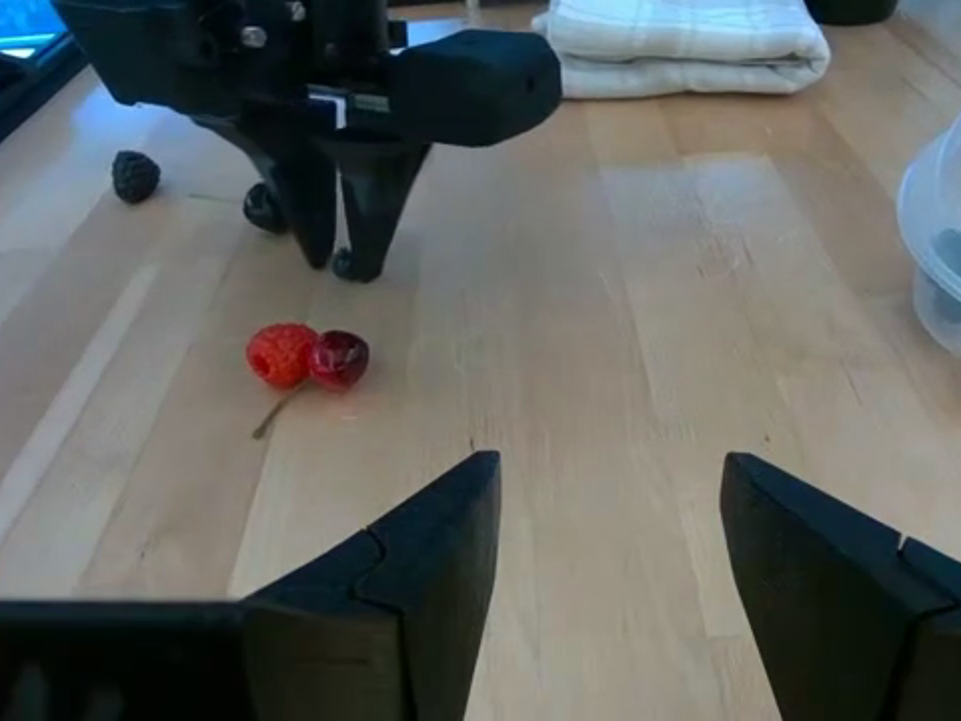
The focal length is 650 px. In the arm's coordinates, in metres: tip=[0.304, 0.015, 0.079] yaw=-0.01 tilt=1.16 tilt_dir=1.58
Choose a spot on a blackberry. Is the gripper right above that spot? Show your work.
Blackberry: at (135, 171)
Spot straight below the gripper: (615, 683)
Error right in the image ≈ -0.242 m
Error up in the image ≈ 0.259 m
Image right, in the arm's axes = (cos(yaw), sin(yaw)) = (cos(-0.01), sin(-0.01)) = (1.000, -0.010)
Image up, in the arm's axes = (-sin(yaw), cos(yaw)) = (0.010, 1.000)
Move = error right * image right + error up * image up = -0.242 * (1.000, -0.010) + 0.259 * (0.010, 1.000) = (-0.239, 0.261) m
Target = tip + move = (0.304, 0.015) + (-0.239, 0.261) = (0.065, 0.276) m
Distance to move = sqrt((-0.239)^2 + 0.261^2) = 0.354 m
Lined up (within 0.02 m)? 0.354 >= 0.02, so no
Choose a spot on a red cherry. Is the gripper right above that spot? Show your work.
Red cherry: at (339, 353)
Spot straight below the gripper: (615, 683)
Error right in the image ≈ -0.095 m
Error up in the image ≈ 0.112 m
Image right, in the arm's axes = (cos(yaw), sin(yaw)) = (cos(-0.01), sin(-0.01)) = (1.000, -0.010)
Image up, in the arm's axes = (-sin(yaw), cos(yaw)) = (0.010, 1.000)
Move = error right * image right + error up * image up = -0.095 * (1.000, -0.010) + 0.112 * (0.010, 1.000) = (-0.094, 0.113) m
Target = tip + move = (0.304, 0.015) + (-0.094, 0.113) = (0.210, 0.128) m
Distance to move = sqrt((-0.094)^2 + 0.113^2) = 0.147 m
Lined up (within 0.02 m)? 0.147 >= 0.02, so no
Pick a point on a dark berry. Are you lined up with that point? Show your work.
Dark berry: at (259, 211)
Spot straight below the gripper: (615, 683)
Error right in the image ≈ -0.159 m
Error up in the image ≈ 0.214 m
Image right, in the arm's axes = (cos(yaw), sin(yaw)) = (cos(-0.01), sin(-0.01)) = (1.000, -0.010)
Image up, in the arm's axes = (-sin(yaw), cos(yaw)) = (0.010, 1.000)
Move = error right * image right + error up * image up = -0.159 * (1.000, -0.010) + 0.214 * (0.010, 1.000) = (-0.157, 0.216) m
Target = tip + move = (0.304, 0.015) + (-0.157, 0.216) = (0.147, 0.231) m
Distance to move = sqrt((-0.157)^2 + 0.216^2) = 0.267 m
Lined up (within 0.02 m)? 0.267 >= 0.02, so no
